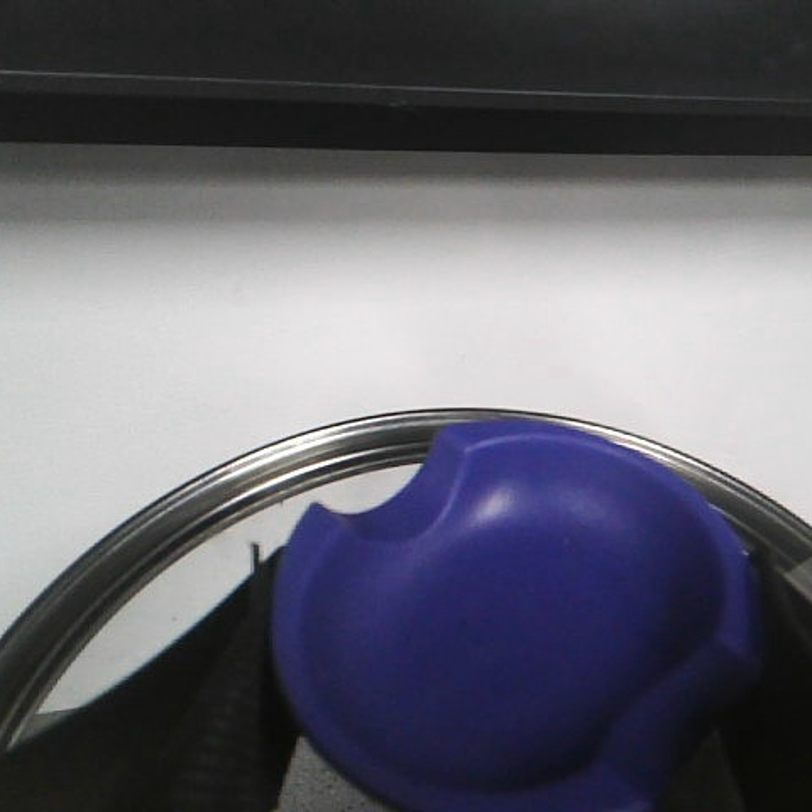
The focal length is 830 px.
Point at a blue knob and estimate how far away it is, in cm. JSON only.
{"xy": [515, 638], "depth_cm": 10.6}
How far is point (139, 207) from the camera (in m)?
0.34
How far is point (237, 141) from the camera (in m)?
0.28
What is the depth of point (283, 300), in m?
0.37
